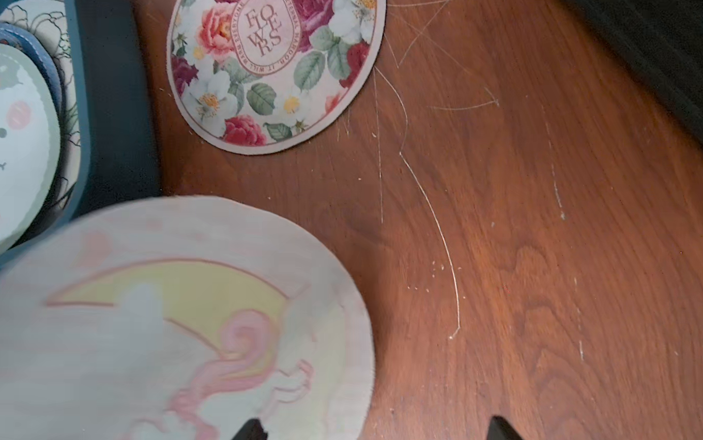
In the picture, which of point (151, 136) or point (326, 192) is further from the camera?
point (151, 136)

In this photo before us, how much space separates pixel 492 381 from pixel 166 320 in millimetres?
172

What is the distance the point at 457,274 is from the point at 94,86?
0.252 m

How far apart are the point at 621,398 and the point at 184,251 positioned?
0.742 feet

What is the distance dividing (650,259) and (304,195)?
0.212 m

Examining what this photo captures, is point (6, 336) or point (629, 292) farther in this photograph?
point (629, 292)

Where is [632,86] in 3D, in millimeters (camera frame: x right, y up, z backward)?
(160, 71, -189)

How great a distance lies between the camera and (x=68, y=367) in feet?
0.436

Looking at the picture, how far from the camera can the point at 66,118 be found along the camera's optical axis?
0.308 meters

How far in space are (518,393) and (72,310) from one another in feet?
0.698

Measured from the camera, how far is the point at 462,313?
0.669ft

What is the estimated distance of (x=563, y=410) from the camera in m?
0.180

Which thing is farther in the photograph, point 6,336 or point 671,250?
point 671,250

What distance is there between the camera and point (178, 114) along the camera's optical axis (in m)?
0.292

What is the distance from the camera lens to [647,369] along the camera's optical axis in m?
0.170

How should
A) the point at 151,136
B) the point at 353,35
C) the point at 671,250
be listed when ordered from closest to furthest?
the point at 671,250, the point at 353,35, the point at 151,136

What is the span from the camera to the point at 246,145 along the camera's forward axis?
26.5 cm

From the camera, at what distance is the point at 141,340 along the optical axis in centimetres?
13.7

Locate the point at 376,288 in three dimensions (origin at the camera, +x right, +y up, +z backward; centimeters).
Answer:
(1.7, -4.2, -22.3)

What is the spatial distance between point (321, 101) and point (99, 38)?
0.497 feet

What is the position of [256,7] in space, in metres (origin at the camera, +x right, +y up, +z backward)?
(-0.070, 0.148, -0.279)

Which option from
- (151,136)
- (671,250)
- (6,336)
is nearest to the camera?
(6,336)

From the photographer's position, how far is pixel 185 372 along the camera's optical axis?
0.468 feet
